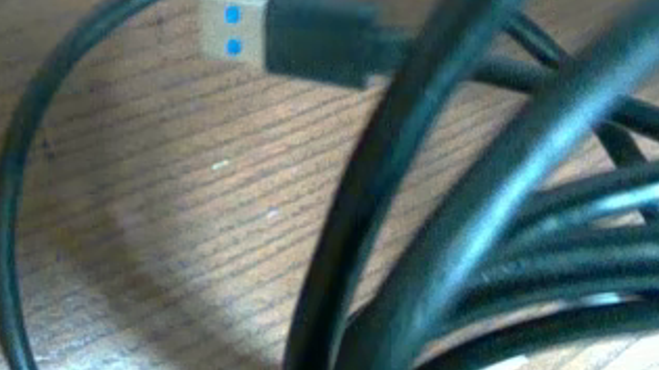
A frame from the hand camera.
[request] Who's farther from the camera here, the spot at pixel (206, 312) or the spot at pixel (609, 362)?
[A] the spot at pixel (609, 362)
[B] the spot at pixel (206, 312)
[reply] [A]
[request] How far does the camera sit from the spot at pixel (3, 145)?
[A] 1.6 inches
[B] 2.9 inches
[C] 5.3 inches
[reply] [C]
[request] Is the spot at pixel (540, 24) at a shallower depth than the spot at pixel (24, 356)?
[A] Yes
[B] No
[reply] [B]
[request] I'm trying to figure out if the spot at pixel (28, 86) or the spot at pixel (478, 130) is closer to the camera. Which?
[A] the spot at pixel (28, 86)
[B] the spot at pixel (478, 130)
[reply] [A]
